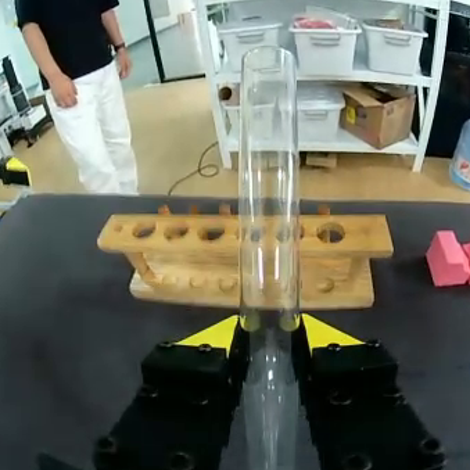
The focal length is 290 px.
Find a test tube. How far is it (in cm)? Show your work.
Position in the image: (266, 155)
Edges: (240, 279), (298, 278)
Size in the image = √((298 - 240)² + (279 - 278)²) = 58 px
Real size ≈ 1.9 cm
Depth = focal length · real size / size in the image = 290 · 1.9 / 58 = 9.5 cm
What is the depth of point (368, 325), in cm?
24.3
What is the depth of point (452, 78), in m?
1.315
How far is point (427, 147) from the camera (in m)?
1.660
